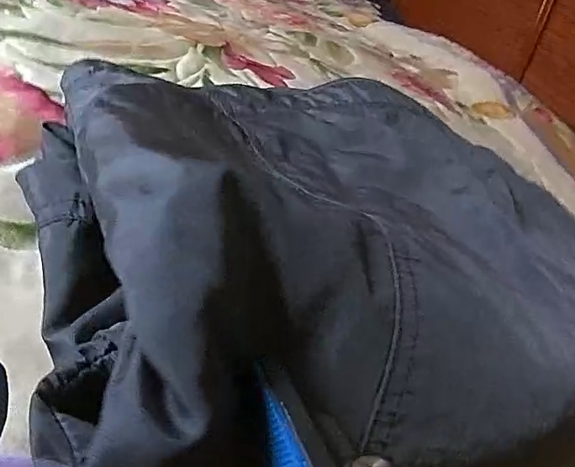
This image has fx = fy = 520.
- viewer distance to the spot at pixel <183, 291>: 10.2 centimetres
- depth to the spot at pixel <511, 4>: 122.5 centimetres
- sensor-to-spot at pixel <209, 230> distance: 11.1 centimetres
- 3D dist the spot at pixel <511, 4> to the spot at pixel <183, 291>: 144.1 centimetres
